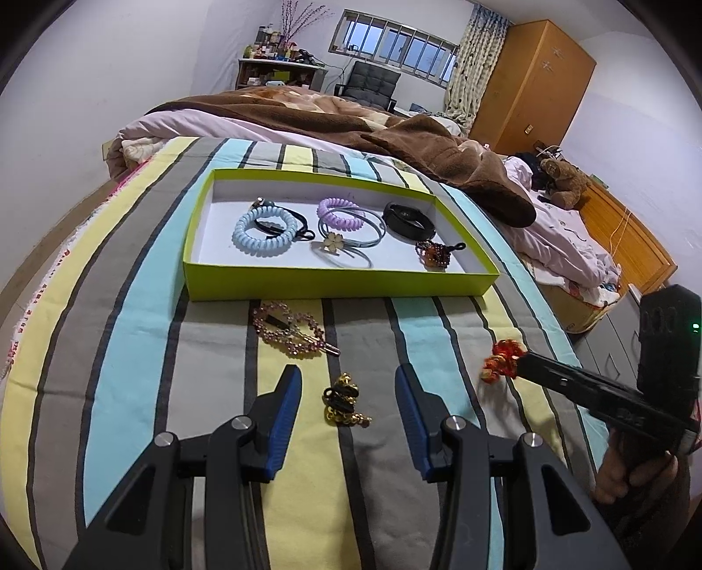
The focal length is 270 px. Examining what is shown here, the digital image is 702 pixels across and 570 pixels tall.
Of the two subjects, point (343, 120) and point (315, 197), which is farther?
point (343, 120)

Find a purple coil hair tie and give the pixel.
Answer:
(339, 211)

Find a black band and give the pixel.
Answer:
(408,218)

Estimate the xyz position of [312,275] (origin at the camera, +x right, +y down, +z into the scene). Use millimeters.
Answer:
(-22, -17, 172)

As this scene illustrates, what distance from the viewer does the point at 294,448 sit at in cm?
12.4

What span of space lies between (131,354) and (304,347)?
0.112m

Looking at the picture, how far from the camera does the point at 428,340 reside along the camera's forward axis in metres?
0.200

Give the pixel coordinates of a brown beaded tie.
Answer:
(434, 254)

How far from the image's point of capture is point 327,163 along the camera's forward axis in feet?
1.211

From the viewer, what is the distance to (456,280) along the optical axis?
223mm

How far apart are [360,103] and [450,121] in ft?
2.708

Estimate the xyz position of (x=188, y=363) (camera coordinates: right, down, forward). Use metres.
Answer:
(-0.092, 0.036, 0.135)

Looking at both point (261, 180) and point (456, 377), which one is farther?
point (261, 180)

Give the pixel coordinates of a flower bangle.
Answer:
[333, 242]

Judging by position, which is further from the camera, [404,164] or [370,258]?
[404,164]

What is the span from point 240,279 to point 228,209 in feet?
0.395

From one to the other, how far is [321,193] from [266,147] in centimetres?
17.5

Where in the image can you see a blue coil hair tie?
(265, 228)

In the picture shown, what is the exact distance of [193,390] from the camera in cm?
12.6

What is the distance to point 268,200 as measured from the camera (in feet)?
0.865

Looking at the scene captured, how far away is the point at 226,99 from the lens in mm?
566

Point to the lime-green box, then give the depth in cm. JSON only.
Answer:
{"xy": [343, 286], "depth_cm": 19.0}

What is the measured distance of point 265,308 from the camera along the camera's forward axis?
17.6 centimetres
